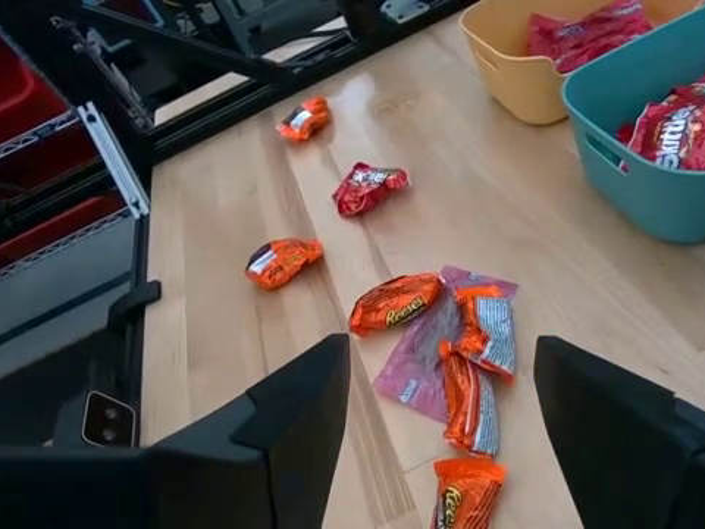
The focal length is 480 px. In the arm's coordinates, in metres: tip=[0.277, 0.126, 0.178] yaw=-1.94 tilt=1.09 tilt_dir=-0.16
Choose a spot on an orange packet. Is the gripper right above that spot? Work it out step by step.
Orange packet: at (472, 478)
Spot straight below the gripper: (557, 523)
Offset right in the image ≈ -0.038 m
Offset up in the image ≈ 0.022 m
Image right, in the arm's axes = (cos(yaw), sin(yaw)) = (cos(-1.94), sin(-1.94)) = (-0.361, -0.933)
Image up, in the arm's axes = (-sin(yaw), cos(yaw)) = (0.933, -0.361)
Move = offset right × image right + offset up × image up = -0.038 × (-0.361, -0.933) + 0.022 × (0.933, -0.361) = (0.034, 0.028) m
Goal = tip + move = (0.277, 0.126) + (0.034, 0.028) = (0.311, 0.154) m
Distance to move = √(0.034² + 0.028²) = 0.044 m
Lined up (within 0.02 m)? 0.044 ≥ 0.02, so no
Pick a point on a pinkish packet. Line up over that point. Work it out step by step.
Pinkish packet: at (409, 381)
Spot straight below the gripper: (557, 523)
Offset right in the image ≈ -0.079 m
Offset up in the image ≈ 0.091 m
Image right, in the arm's axes = (cos(yaw), sin(yaw)) = (cos(-1.94), sin(-1.94)) = (-0.361, -0.933)
Image up, in the arm's axes = (-sin(yaw), cos(yaw)) = (0.933, -0.361)
Move = offset right × image right + offset up × image up = -0.079 × (-0.361, -0.933) + 0.091 × (0.933, -0.361) = (0.113, 0.041) m
Goal = tip + move = (0.277, 0.126) + (0.113, 0.041) = (0.390, 0.167) m
Distance to move = √(0.113² + 0.041²) = 0.120 m
Already lined up (within 0.02 m)? 0.120 ≥ 0.02, so no
